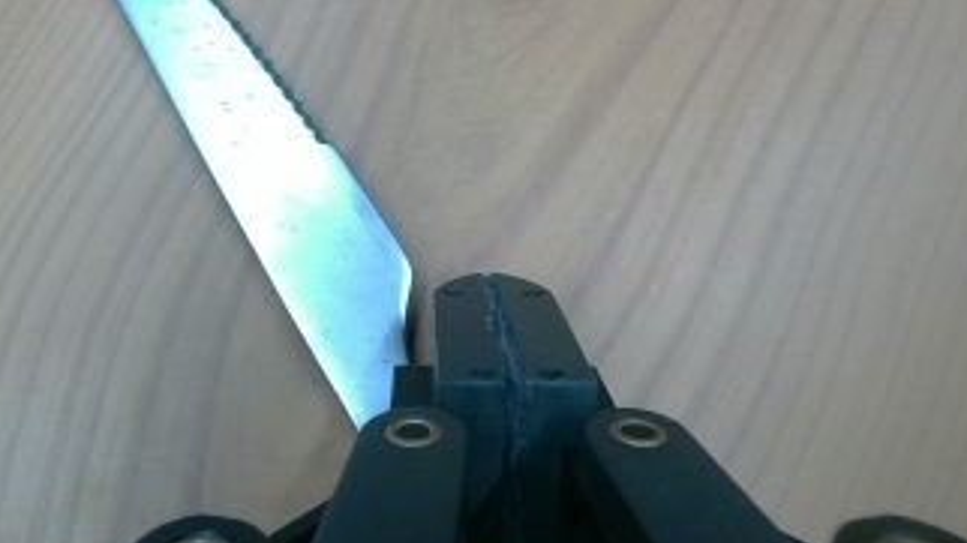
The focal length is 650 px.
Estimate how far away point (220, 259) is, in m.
0.113
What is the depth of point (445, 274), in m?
0.115
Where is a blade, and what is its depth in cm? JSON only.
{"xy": [319, 235], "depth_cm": 11.3}
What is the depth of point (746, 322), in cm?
11.6
